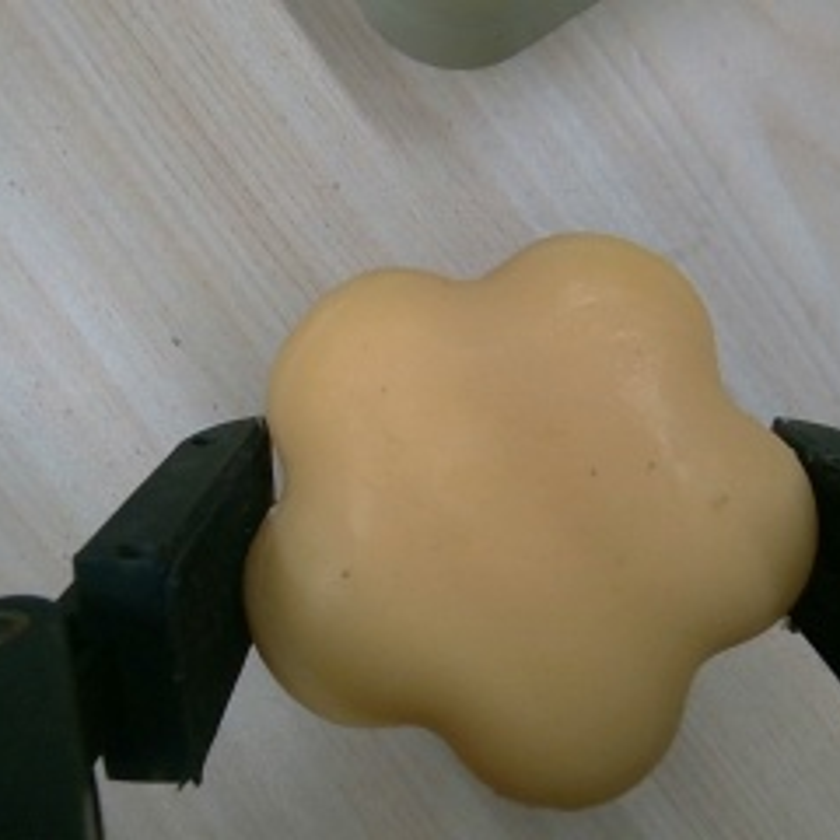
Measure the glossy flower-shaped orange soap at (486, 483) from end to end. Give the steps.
Actual size ≈ 5.8 cm
Opposite edges: (272, 391), (783, 612)
Size in the image = √((783 − 272)² + (612 − 391)²) = 557 px
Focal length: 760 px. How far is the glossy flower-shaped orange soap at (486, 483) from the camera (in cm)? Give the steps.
Distance = focal length × actual size / size in the image = 760 × 5.8 / 557 = 7.9 cm
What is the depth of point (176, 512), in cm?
7.2
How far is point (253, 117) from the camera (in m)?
0.14
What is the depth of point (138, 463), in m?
0.14
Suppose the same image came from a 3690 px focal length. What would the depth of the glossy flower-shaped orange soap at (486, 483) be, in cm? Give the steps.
Distance = focal length × actual size / size in the image = 3690 × 5.8 / 557 = 38.4 cm
